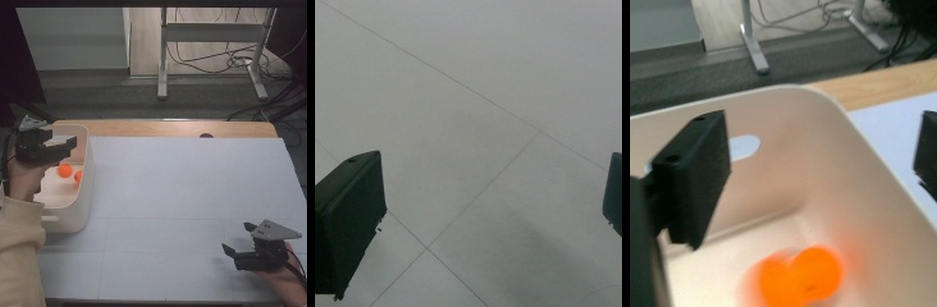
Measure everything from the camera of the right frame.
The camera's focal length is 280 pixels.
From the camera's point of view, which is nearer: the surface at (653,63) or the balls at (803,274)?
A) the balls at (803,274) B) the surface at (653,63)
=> A) the balls at (803,274)
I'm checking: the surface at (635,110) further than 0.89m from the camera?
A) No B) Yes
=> B) Yes
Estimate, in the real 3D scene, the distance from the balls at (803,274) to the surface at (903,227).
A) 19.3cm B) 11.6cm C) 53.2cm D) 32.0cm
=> B) 11.6cm
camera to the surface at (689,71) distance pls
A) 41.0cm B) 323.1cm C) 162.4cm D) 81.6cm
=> C) 162.4cm
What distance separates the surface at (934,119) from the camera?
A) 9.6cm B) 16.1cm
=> A) 9.6cm
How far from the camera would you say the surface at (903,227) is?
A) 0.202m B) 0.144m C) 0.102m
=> B) 0.144m
